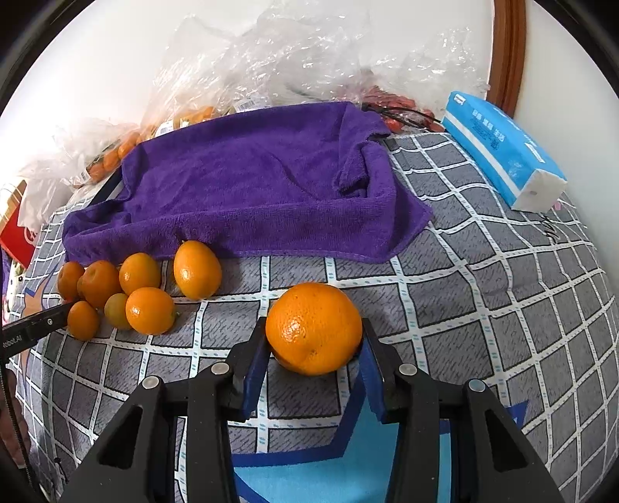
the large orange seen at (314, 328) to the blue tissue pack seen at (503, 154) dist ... 22.7 centimeters.
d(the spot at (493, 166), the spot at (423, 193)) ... 9.0 centimeters.
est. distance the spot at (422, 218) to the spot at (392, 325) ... 8.0 centimeters.
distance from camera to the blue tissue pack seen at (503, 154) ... 15.3 centimeters.
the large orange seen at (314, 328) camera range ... 8.8 centimeters.
